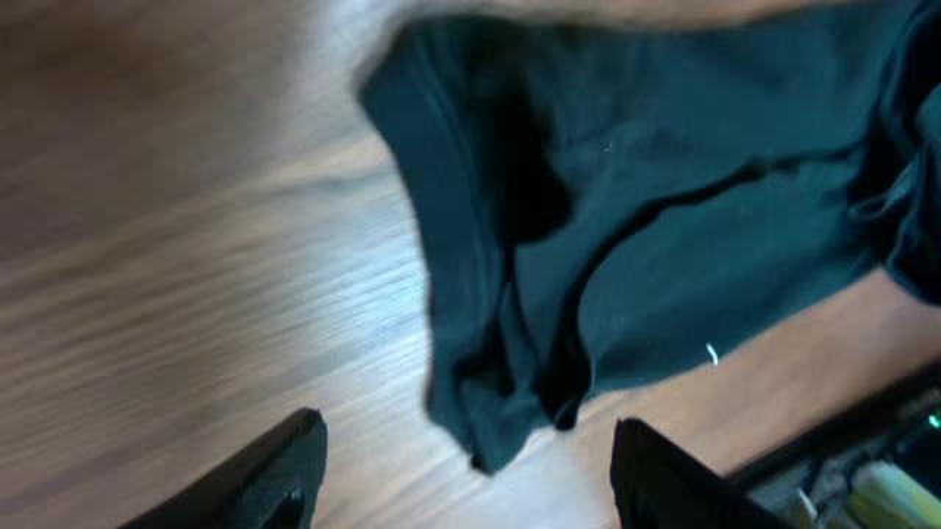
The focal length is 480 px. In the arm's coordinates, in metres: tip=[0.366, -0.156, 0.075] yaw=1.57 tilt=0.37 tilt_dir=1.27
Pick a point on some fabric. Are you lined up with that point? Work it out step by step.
Fabric: at (668, 178)
Where the gripper would land: (382, 239)
Error right in the image ≈ 0.104 m
Error up in the image ≈ 0.014 m
Image right, in the arm's axes = (cos(yaw), sin(yaw)) = (cos(1.57), sin(1.57)) = (0.001, 1.000)
Image up, in the arm's axes = (-sin(yaw), cos(yaw)) = (-1.000, 0.001)
Move = error right · image right + error up · image up = 0.104 · (0.001, 1.000) + 0.014 · (-1.000, 0.001) = (-0.014, 0.104) m
Target = tip + move = (0.366, -0.156) + (-0.014, 0.104) = (0.352, -0.052) m
Distance to move = √((-0.014)² + 0.104²) = 0.105 m
Lined up (within 0.02 m)? 0.105 ≥ 0.02, so no
